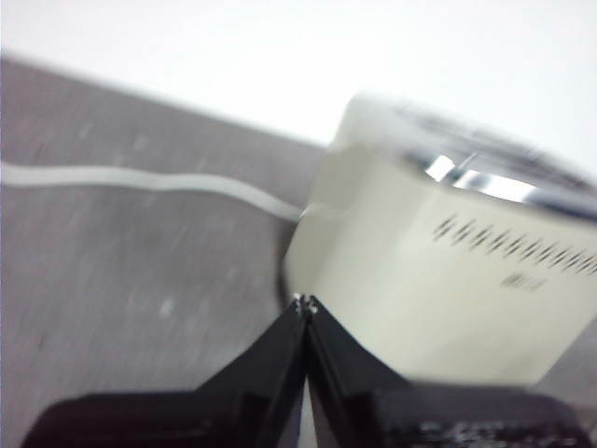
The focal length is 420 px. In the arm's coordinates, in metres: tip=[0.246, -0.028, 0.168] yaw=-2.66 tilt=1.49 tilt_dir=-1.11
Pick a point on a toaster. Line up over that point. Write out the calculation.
Toaster: pixel (438, 281)
Going straight down, the gripper lands: below the picture
Gap right in the picture ≈ 0.104 m
Gap up in the picture ≈ 0.124 m
Picture right, in the arm's axes = (cos(yaw), sin(yaw)) = (cos(-2.66), sin(-2.66)) = (-0.886, -0.463)
Picture up, in the arm's axes = (-sin(yaw), cos(yaw)) = (0.463, -0.886)
Move = gap right * picture right + gap up * picture up = 0.104 * (-0.886, -0.463) + 0.124 * (0.463, -0.886) = (-0.035, -0.158) m
New position = tip + move = (0.246, -0.028) + (-0.035, -0.158) = (0.211, -0.186) m
Distance to move = sqrt((-0.035)^2 + (-0.158)^2) = 0.162 m
Already lined up (within 0.02 m)? 0.162 >= 0.02, so no
